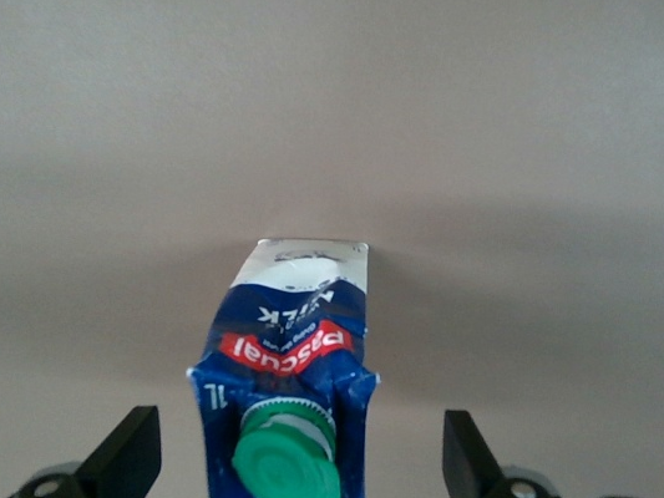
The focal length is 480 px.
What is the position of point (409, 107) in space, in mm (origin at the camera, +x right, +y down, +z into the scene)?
(49, -90, 305)

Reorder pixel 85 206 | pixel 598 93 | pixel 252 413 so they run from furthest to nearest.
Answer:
pixel 85 206
pixel 598 93
pixel 252 413

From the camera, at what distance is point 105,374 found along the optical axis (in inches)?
14.16

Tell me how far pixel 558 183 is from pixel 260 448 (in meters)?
0.262

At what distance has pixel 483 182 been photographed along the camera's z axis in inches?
12.42

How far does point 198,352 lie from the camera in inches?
13.89

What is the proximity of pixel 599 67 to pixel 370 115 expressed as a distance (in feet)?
0.478

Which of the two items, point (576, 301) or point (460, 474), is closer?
point (460, 474)

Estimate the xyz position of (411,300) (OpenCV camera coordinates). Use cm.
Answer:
(5.6, 3.6, 33.8)

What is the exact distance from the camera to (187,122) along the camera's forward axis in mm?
312

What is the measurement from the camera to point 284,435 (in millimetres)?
140

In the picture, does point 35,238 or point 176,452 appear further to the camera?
point 176,452

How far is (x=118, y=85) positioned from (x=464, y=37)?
21.9 centimetres

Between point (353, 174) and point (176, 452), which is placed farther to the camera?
point (176, 452)

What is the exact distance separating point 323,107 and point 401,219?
3.52 inches

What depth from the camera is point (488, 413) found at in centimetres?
35.9

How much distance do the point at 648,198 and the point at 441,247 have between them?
0.460ft

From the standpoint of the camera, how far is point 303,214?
0.325 m

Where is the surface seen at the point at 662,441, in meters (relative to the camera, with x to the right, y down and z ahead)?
(0.251, 0.147, 0.361)

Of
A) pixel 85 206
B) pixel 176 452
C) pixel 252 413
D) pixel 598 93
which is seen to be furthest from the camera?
pixel 176 452

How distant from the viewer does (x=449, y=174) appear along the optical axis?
31.5cm

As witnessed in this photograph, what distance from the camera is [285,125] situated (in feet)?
1.018

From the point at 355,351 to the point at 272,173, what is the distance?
0.178m
